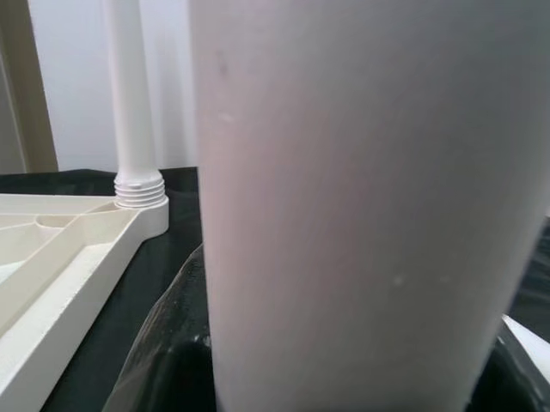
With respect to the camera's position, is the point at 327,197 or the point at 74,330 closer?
the point at 327,197

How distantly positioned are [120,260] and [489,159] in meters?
0.276

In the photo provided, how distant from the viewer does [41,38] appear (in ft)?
1.400

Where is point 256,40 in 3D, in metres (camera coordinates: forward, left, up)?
(0.043, 0.002, 0.020)

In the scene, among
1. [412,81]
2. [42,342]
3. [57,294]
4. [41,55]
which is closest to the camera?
[412,81]

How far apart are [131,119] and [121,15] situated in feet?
0.299

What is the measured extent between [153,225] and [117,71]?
0.479ft

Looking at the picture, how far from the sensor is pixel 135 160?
0.336 m

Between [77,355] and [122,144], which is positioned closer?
[77,355]

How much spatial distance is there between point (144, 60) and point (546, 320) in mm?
395

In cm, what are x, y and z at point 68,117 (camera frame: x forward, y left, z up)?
(45.3, 27.3, 11.3)

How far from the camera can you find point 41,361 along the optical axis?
17.1cm

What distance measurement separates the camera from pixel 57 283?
0.830 ft

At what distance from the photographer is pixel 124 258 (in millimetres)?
279

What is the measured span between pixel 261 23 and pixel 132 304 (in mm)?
234

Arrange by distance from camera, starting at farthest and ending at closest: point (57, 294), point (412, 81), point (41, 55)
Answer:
point (41, 55) → point (57, 294) → point (412, 81)

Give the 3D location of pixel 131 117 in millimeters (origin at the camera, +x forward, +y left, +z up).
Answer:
(329, 137, 82)

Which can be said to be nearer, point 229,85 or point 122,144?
point 229,85

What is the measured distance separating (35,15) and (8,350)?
410mm

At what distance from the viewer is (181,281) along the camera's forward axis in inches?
2.85

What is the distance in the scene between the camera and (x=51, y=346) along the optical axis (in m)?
0.178

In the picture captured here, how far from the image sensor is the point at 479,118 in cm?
4.4

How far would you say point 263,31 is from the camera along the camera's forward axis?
0.139 feet
